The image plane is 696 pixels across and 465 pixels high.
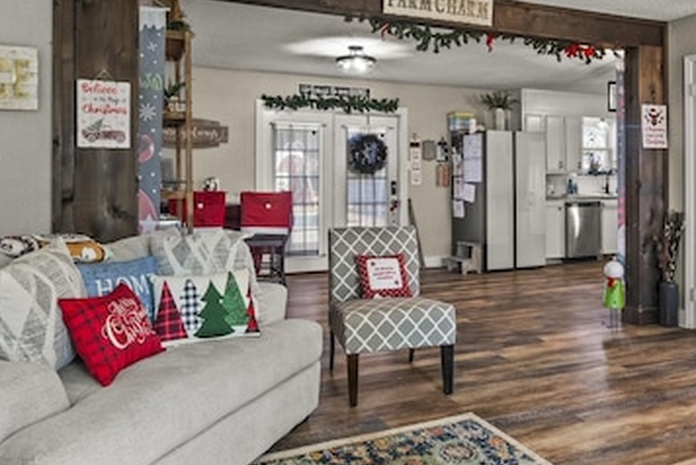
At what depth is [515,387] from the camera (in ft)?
11.6

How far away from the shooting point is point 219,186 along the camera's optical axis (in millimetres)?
7367

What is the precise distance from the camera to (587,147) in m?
8.44

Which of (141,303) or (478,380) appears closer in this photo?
(141,303)

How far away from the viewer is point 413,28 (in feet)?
14.5

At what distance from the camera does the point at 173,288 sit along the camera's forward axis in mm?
2824

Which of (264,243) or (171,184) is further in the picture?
(264,243)

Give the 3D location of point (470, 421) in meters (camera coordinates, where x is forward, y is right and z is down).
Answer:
(3.06, 0.59, 0.89)

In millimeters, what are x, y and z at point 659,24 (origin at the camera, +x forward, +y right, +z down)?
(4827, 2562, -1705)

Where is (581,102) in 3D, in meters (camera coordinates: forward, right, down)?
(8.28, 3.22, -1.78)

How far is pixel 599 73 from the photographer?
275 inches

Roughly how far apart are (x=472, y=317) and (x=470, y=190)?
291 centimetres

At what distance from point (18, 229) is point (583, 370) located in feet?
10.5

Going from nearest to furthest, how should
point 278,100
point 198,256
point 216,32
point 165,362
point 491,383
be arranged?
1. point 165,362
2. point 198,256
3. point 491,383
4. point 216,32
5. point 278,100

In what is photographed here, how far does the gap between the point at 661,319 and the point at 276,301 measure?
10.9 ft

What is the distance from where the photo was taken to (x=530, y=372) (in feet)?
12.5

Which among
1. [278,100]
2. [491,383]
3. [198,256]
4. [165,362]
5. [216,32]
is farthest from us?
[278,100]

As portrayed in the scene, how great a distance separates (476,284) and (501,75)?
2.46 metres

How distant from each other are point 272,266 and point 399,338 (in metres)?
3.06

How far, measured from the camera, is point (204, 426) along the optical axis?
7.53ft

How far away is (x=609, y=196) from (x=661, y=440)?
6.32m

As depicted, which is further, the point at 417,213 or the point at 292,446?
the point at 417,213

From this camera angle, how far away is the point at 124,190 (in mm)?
3557
